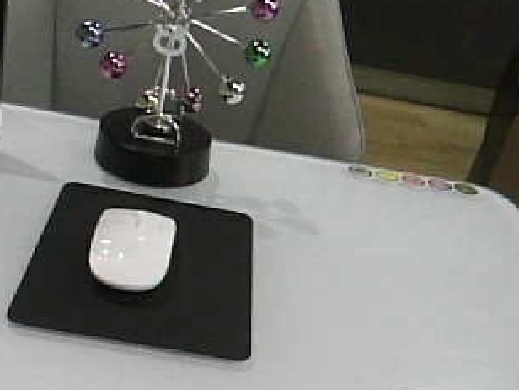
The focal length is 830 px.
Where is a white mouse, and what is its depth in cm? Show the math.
Position in the image: (130, 240)
Opposite edges: (91, 242), (169, 257)
Span in the image = √((169 - 91)² + (257 - 242)²) = 79 px
Physical span ≈ 5.7 cm
Depth = focal length × physical span / span in the image = 830 × 5.7 / 79 = 59.9 cm
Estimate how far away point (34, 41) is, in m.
0.922
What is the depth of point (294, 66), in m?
0.934
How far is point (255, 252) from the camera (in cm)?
67.4
